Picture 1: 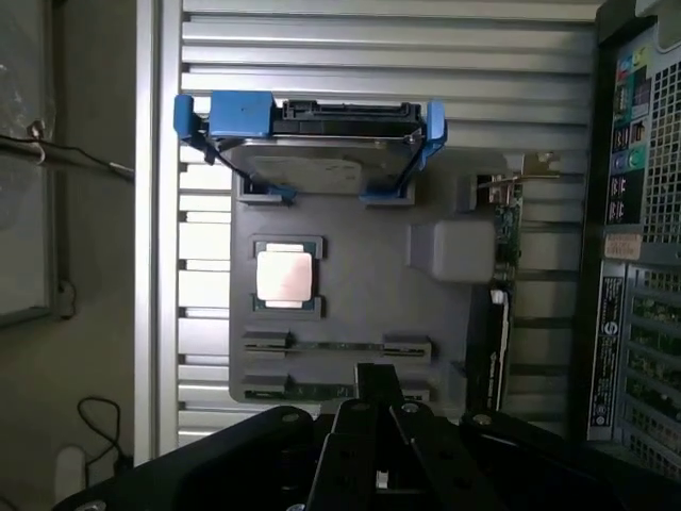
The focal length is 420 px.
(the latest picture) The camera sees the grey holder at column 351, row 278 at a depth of 13.2 in.
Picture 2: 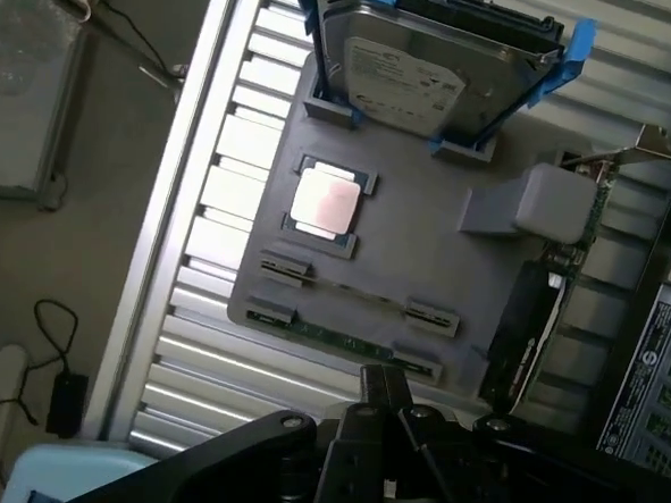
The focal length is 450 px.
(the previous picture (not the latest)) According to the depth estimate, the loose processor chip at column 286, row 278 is 12.7 in from the camera.
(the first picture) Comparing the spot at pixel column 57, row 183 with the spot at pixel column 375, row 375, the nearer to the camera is the spot at pixel column 375, row 375.
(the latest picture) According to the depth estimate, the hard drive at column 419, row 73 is 8.4 in from the camera.
